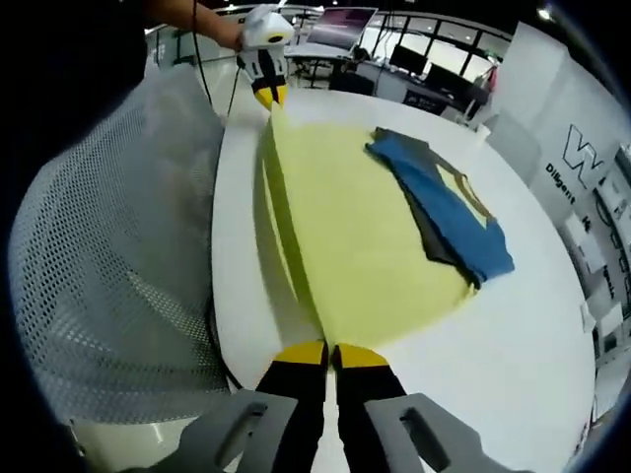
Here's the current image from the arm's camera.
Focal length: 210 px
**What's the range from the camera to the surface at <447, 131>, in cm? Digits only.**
58.3

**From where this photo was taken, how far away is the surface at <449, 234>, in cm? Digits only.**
24.7

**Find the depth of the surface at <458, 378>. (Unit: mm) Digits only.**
151

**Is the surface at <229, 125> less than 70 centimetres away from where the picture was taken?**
Yes.

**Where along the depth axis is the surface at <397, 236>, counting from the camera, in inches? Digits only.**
9.1

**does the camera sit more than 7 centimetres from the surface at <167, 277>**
Yes.

